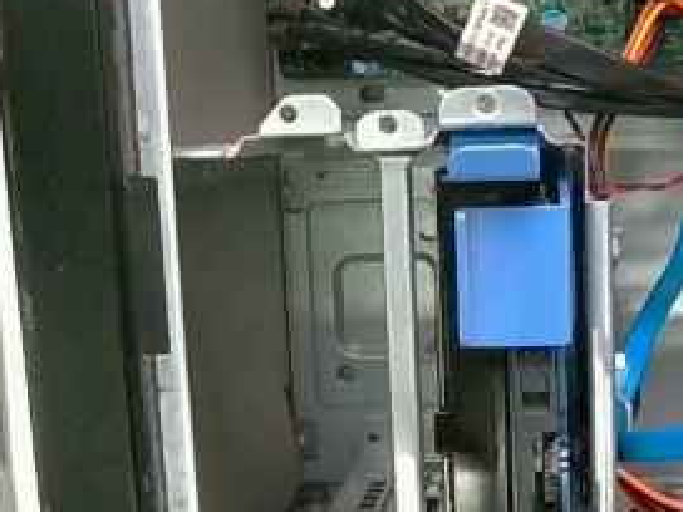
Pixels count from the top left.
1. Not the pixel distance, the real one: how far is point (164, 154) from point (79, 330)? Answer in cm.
~3.4 centimetres
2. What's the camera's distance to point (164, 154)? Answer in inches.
~7.1 inches
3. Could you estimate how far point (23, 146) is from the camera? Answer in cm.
~17.9 centimetres
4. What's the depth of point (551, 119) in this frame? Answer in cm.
~27.2 centimetres
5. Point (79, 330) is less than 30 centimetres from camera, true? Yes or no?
yes
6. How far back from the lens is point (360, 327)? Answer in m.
~0.345 metres
